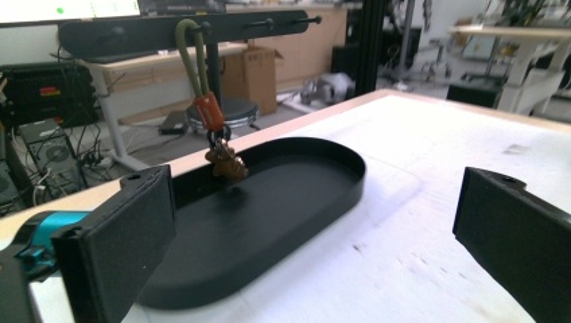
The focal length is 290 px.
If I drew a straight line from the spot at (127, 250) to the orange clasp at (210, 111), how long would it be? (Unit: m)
Looks like 0.241 metres.
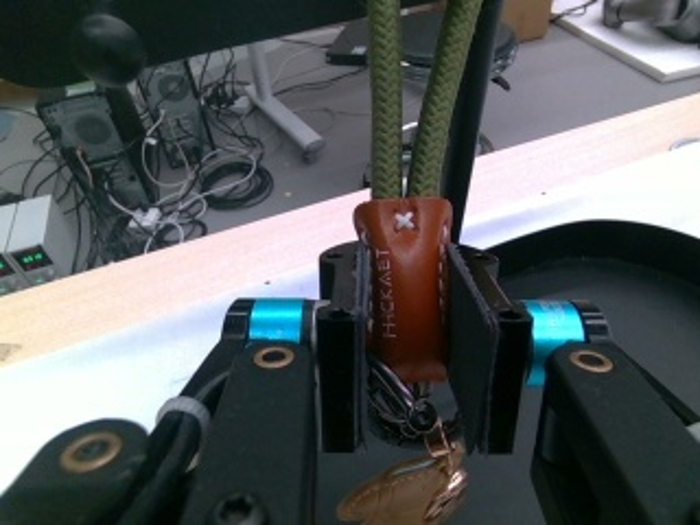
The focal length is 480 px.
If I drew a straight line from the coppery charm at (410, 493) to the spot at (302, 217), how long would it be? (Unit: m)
Looks like 0.277 metres.
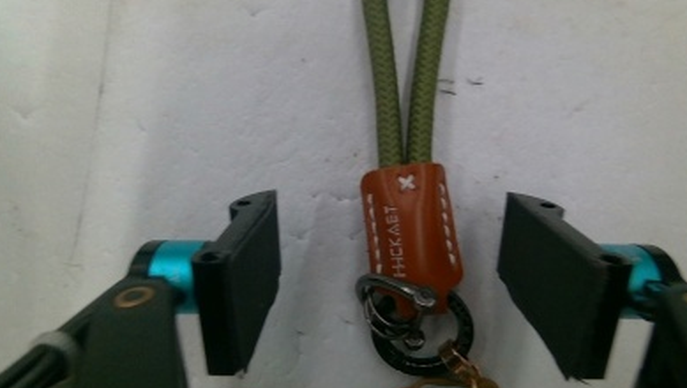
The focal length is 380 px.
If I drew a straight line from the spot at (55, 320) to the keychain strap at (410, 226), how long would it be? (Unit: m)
Looks like 0.111 metres.
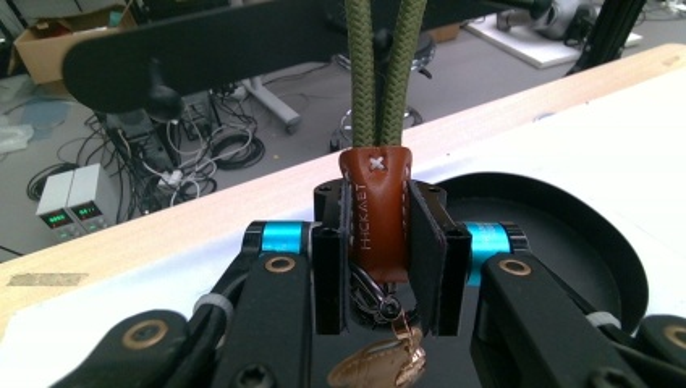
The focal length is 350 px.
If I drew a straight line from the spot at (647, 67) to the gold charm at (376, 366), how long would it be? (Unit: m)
Looks like 0.645 metres.
